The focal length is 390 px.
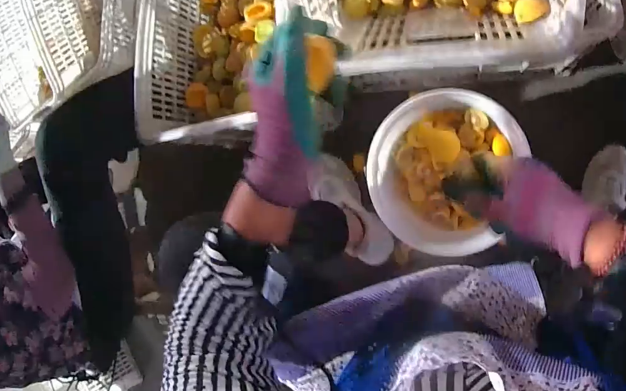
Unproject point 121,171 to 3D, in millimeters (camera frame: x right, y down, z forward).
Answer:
(-622, -57, 1116)

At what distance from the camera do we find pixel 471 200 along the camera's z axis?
1.014 ft

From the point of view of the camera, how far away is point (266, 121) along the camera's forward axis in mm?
309

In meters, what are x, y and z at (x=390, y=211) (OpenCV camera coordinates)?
(0.123, 0.026, 0.609)

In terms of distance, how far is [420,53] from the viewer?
439 mm

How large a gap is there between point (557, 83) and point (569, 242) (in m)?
0.58

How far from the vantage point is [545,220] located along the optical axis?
0.868 ft

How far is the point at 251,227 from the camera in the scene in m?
0.33

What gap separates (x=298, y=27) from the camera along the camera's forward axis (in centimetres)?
28.1

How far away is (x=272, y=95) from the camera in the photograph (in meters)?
0.30

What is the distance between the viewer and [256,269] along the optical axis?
0.33 metres

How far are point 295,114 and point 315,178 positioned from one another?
1.752 ft

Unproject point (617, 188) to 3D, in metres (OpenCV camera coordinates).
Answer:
(0.566, -0.002, 0.561)

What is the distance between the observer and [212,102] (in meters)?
0.81
